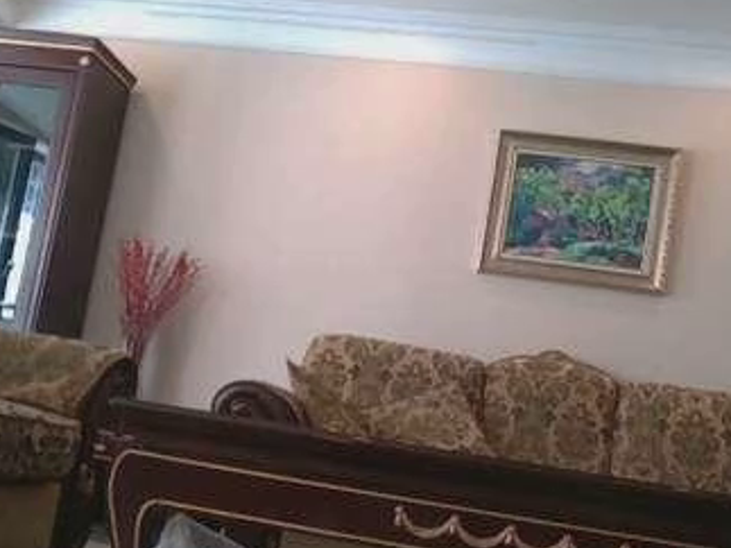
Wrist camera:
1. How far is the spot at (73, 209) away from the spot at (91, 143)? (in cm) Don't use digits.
thirty-two centimetres
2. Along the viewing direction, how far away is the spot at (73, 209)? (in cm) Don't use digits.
four hundred two centimetres
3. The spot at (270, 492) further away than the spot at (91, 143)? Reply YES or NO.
NO
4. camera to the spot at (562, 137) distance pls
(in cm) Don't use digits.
four hundred centimetres
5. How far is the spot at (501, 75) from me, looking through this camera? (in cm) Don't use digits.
four hundred fourteen centimetres
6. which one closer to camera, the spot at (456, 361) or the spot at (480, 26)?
the spot at (456, 361)
